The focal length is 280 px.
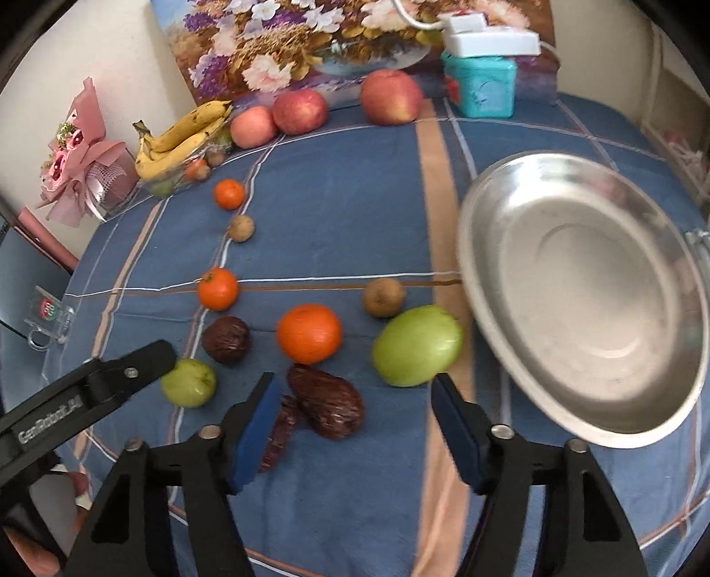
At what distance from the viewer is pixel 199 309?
0.224 metres

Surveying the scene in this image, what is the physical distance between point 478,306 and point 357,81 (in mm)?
370

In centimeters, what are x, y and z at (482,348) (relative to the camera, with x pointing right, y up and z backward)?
(7.6, -3.5, -15.0)

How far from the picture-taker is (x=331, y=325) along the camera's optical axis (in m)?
0.157

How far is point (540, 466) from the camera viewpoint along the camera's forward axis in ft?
0.181

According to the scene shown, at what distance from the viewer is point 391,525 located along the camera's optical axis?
4.33 inches

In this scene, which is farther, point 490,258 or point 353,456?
point 490,258

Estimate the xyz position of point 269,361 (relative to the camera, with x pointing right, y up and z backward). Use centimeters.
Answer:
(-6.0, -5.0, -18.2)

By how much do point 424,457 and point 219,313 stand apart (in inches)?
7.48

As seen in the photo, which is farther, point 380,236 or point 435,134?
point 435,134

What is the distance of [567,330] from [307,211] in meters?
0.229

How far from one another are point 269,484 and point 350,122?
0.395 metres

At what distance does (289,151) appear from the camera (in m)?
0.314

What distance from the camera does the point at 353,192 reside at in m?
0.239

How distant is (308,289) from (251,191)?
16.6 centimetres

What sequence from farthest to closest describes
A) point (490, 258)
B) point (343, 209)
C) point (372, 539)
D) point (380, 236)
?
point (343, 209), point (380, 236), point (490, 258), point (372, 539)

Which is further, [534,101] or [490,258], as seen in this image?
[534,101]

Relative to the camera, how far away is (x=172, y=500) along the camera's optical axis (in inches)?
5.35

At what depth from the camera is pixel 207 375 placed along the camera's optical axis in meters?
0.168

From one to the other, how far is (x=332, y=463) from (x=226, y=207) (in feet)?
0.893

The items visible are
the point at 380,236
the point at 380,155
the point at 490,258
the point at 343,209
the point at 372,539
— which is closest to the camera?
the point at 372,539

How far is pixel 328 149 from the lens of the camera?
29.0 centimetres

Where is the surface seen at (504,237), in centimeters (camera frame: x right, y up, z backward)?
(10.8, 3.8, -17.8)
